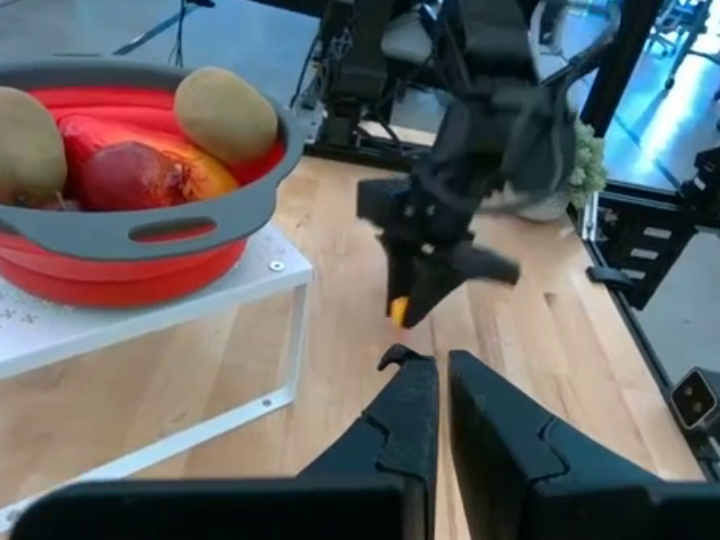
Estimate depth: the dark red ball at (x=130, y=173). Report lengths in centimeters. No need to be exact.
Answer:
That's 27 cm.
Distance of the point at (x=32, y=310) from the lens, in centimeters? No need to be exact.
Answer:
Estimated at 27 cm.
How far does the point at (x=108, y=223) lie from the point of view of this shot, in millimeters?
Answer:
Estimated at 206 mm.
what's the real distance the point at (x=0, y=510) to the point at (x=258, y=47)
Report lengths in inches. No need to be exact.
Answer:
I get 154 in.
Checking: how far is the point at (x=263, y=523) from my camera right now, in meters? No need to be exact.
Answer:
Estimated at 0.04 m.
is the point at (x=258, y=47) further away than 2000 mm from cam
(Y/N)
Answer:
Y
